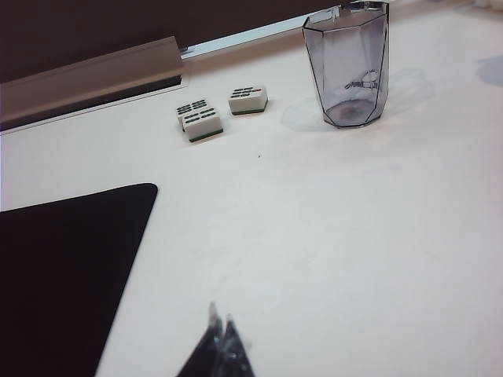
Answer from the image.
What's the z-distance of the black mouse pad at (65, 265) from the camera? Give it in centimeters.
30.4

